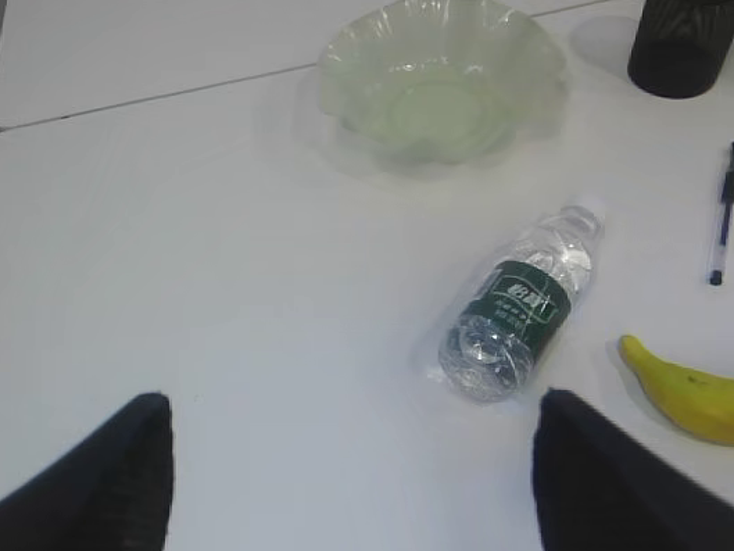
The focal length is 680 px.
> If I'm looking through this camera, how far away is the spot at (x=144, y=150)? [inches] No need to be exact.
It's roughly 26 inches from the lens.
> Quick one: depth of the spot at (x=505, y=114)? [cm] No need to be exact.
Around 63 centimetres.
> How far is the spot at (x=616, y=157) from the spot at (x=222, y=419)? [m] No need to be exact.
About 0.40 metres.
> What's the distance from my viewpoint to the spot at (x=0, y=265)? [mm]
The camera is 588 millimetres from the spot at (x=0, y=265).
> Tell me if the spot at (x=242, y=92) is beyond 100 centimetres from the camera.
no
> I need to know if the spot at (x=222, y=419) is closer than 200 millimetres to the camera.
no
